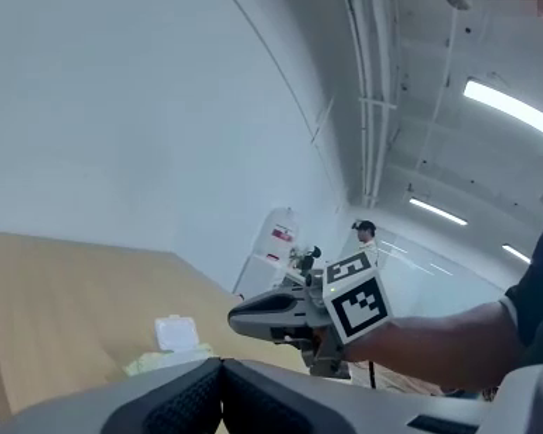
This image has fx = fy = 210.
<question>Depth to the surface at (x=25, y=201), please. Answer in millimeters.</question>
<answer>Maybe 406 mm.</answer>
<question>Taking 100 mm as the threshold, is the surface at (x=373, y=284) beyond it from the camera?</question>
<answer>yes</answer>
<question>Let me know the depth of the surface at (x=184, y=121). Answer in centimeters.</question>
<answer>Roughly 90.7 cm.</answer>
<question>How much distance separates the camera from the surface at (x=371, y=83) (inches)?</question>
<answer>76.3 in from the camera.</answer>
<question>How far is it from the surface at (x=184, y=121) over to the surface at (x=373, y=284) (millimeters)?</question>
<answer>It comes to 998 mm.</answer>
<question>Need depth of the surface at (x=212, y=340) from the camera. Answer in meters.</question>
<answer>0.461 m.</answer>
